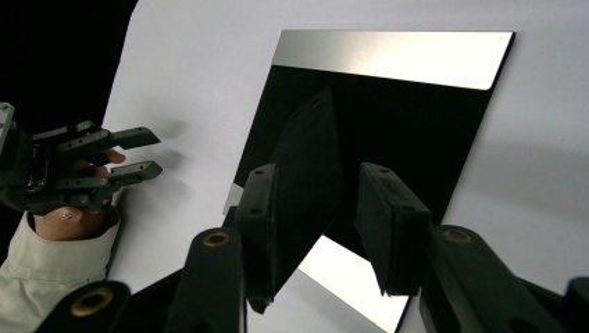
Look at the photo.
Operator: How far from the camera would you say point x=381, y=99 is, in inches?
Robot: 7.0in
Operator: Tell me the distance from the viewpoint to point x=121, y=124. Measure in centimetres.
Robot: 43.2cm
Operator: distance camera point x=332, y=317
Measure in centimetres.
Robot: 18.1cm
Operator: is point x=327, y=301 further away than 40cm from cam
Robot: nope
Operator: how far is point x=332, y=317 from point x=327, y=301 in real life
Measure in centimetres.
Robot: 0.9cm
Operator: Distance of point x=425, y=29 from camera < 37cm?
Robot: yep
